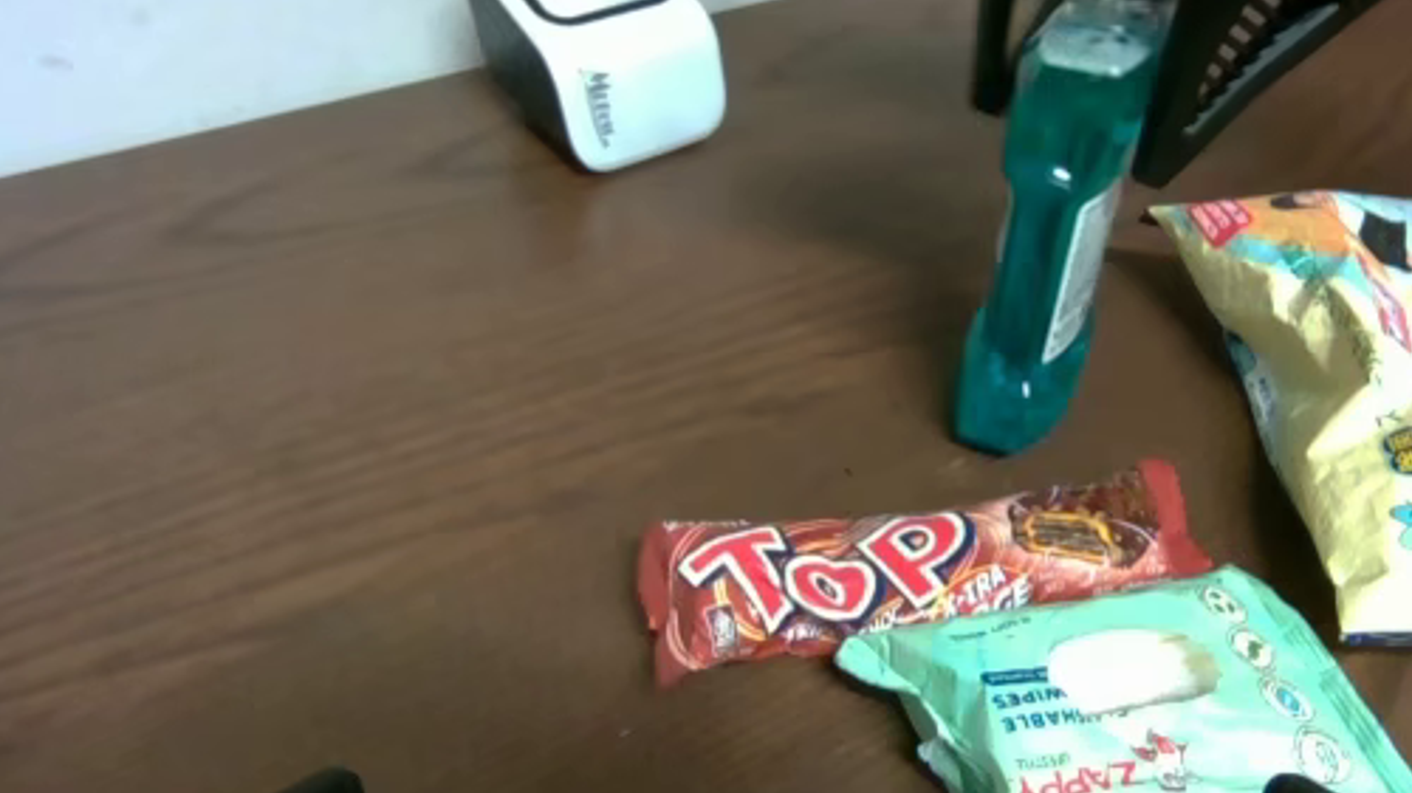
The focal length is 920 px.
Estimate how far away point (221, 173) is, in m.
0.441
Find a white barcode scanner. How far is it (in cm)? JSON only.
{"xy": [605, 57], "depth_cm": 41.2}
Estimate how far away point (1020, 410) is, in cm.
30.9
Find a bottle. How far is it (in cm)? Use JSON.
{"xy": [1088, 63], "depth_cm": 23.1}
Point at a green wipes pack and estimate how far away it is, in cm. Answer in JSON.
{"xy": [1114, 712], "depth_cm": 21.7}
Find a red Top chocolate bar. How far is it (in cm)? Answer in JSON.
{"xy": [755, 588], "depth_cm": 25.6}
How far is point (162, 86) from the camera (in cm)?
45.2
